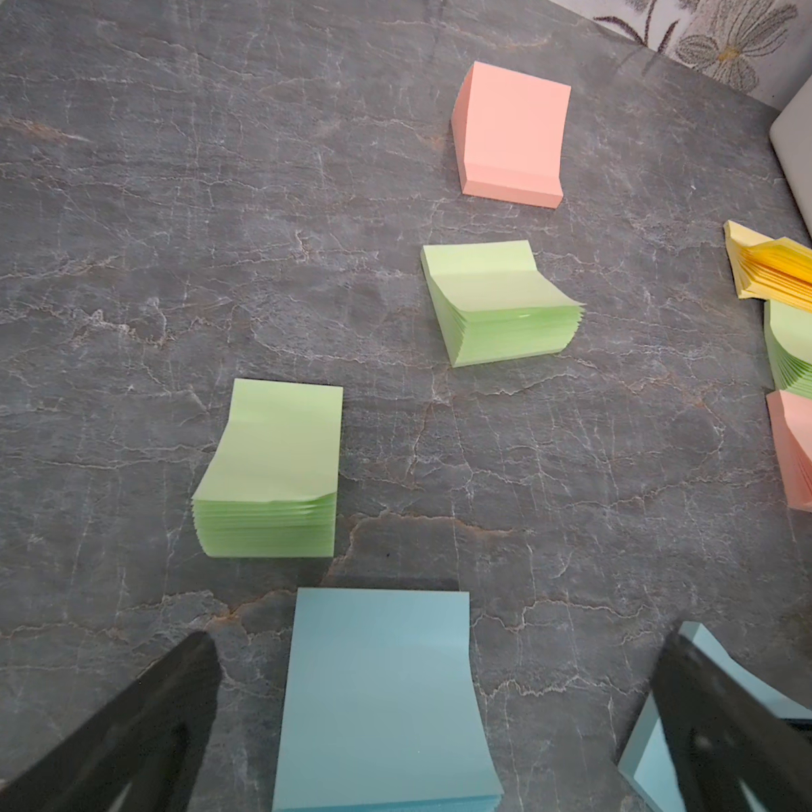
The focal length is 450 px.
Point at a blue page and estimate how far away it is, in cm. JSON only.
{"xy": [381, 737], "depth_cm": 16.6}
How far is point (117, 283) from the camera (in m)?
0.23
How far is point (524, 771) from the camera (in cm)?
19.3
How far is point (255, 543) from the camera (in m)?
0.18
